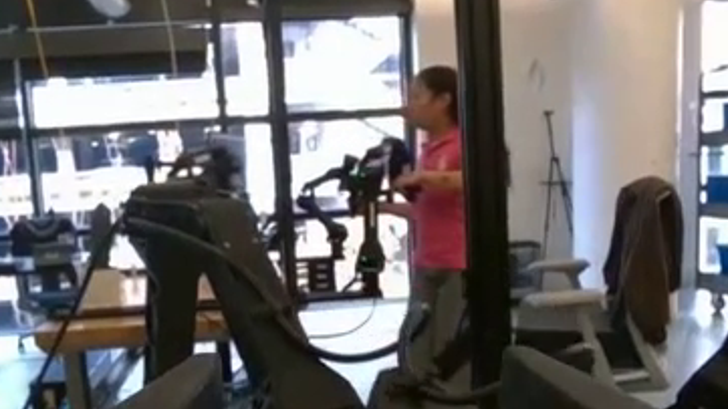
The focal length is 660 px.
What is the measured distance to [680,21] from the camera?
14.783 feet

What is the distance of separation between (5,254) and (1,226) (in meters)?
0.235

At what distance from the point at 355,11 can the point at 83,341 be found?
3.594 metres

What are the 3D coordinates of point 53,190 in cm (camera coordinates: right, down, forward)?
(-208.2, -9.9, 421.2)

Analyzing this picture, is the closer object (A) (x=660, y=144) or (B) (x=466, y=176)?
(B) (x=466, y=176)

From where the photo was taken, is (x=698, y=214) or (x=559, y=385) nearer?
(x=559, y=385)

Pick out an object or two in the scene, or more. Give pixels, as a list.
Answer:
- person (434, 180)

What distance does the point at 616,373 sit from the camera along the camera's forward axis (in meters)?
2.322

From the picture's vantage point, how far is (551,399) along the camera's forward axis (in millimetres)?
88

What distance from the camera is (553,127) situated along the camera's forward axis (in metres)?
5.140

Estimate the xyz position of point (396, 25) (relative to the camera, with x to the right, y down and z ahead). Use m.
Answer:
(0.218, -1.301, 4.966)

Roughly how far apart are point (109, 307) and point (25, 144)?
2662 millimetres

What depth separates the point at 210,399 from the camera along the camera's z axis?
0.090 metres

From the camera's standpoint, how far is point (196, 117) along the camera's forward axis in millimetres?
4462

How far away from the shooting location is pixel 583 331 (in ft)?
7.600

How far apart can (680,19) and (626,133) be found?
2.541 feet

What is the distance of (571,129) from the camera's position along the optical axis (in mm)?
5173

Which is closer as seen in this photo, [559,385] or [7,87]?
[559,385]
